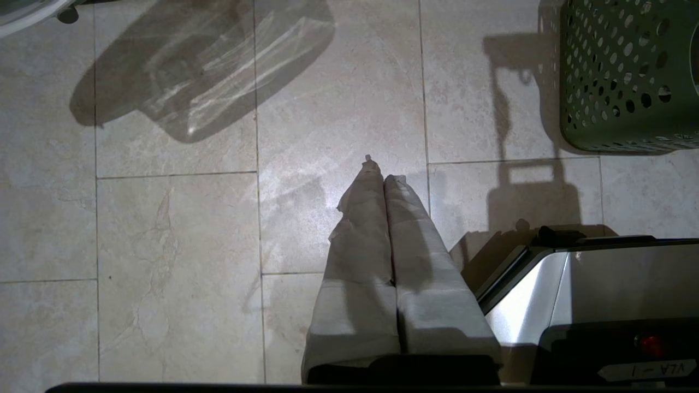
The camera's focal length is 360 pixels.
> How much farther away does the floor located at [174, 245] sit than pixel [620, 366]? Answer in centimetres. Tell me briefly.
About 28cm further away.
> how far apart pixel [301, 68] and the floor located at [174, 245]
Answer in centimetres. Tell me briefly.
The distance is about 44cm.
> Can you measure pixel [182, 78] to pixel [681, 322]? Answer in centimetres. Tell me briefly.
I'd say 90cm.
> Pixel [293, 101] to pixel [84, 84], how far? Answer in centimetres. Tell me briefly.
44cm
> Checking: how far is pixel [301, 68] from my camera right now? Answer in centimetres. Tell me briefly.
That's 72cm.
> what is distance of pixel [648, 223] to the camera
Answer in centimetres. Tell me briefly.
That's 69cm.
> What's the straight distance from pixel [648, 223] over to pixel [620, 366]? Answer in centimetres. Tell me briefly.
Around 39cm, point to point.
> Depth ordering question: pixel [84, 84] in front of pixel [681, 322] relative to the camera? (Y/N)
N
